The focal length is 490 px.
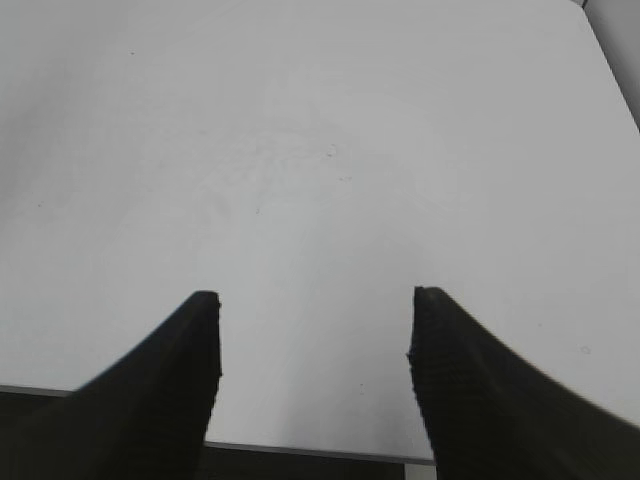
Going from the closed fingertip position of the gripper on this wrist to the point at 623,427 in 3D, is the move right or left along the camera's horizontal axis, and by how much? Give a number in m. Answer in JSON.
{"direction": "right", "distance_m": 0.042}

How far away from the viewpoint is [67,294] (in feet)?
1.25

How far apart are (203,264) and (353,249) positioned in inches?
4.92

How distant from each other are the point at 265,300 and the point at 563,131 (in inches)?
14.03

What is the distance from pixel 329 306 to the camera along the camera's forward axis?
1.258 ft

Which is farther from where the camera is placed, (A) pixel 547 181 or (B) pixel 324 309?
(A) pixel 547 181

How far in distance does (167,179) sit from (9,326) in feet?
0.56

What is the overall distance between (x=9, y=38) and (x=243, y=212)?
384 mm

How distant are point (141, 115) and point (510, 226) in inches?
14.78

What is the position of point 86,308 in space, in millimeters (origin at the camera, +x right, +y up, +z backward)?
(-179, -66, -376)

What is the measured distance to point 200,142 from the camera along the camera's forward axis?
48.5 centimetres

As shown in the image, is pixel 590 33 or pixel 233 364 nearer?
pixel 233 364

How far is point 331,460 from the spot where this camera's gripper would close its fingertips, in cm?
24.7

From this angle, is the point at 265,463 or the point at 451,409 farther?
the point at 265,463

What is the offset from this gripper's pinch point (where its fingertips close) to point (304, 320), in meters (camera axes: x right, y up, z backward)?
(-0.013, -0.050, -0.255)

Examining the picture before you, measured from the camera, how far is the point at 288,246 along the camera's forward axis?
0.42 meters

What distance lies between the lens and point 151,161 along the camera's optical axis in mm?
468

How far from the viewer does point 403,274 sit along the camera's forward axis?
0.40m

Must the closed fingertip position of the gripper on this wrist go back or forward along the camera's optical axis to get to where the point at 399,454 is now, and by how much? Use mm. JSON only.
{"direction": "forward", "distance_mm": 202}

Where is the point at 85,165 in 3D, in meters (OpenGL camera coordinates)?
(-0.222, 0.053, -0.463)

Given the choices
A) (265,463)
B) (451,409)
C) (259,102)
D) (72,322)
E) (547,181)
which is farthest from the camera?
(259,102)

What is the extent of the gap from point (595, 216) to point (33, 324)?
0.47 m

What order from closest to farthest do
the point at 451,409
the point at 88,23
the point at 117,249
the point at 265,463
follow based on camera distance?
the point at 451,409 → the point at 265,463 → the point at 117,249 → the point at 88,23

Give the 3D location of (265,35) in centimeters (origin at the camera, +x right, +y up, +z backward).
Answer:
(-6.9, 22.5, -59.6)

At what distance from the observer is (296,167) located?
469mm

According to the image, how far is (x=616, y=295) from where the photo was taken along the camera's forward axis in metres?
0.40

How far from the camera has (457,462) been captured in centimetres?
9.1
